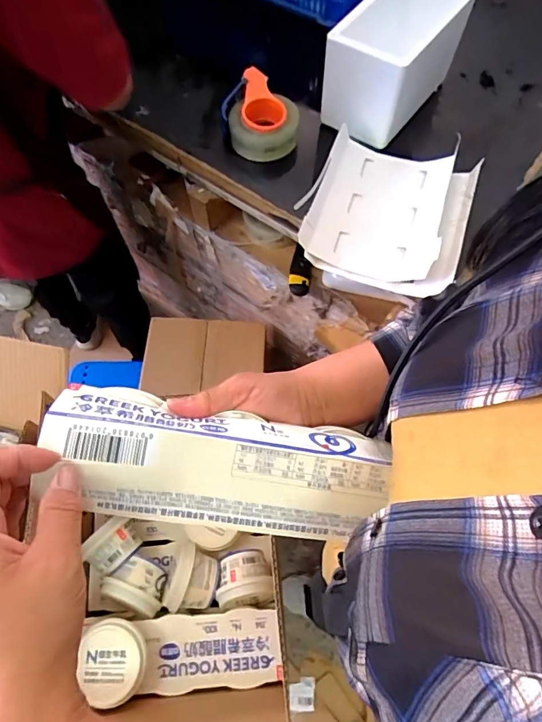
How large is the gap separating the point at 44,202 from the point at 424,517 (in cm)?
79.6

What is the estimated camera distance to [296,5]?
978 millimetres

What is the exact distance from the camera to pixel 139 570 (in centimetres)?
57.6

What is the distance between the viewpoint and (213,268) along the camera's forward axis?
102.4 centimetres

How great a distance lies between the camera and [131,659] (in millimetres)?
494

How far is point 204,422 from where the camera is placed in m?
0.331

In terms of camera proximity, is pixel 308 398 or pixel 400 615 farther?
pixel 308 398

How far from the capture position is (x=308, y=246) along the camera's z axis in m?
0.700

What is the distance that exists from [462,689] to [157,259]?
121.7 centimetres

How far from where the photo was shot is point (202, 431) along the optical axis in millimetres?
313

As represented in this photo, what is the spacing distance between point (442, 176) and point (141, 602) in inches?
32.20

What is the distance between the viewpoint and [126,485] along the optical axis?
0.292 meters

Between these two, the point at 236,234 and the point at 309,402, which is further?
the point at 236,234

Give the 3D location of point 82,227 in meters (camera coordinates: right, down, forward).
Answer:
(-0.367, -0.259, 0.834)

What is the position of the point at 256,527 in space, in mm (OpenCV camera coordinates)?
(-11, 123, 317)

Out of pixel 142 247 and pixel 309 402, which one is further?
pixel 142 247

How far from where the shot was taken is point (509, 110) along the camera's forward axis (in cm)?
86.3

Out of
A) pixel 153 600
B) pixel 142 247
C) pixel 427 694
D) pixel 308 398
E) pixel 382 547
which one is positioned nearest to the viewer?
pixel 427 694

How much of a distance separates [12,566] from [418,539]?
205 millimetres

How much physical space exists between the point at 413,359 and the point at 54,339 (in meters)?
1.589

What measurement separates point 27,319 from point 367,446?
1569 millimetres

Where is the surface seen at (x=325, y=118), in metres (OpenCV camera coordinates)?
(0.105, -0.470, 0.852)

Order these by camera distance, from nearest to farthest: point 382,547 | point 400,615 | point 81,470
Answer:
point 400,615 → point 382,547 → point 81,470
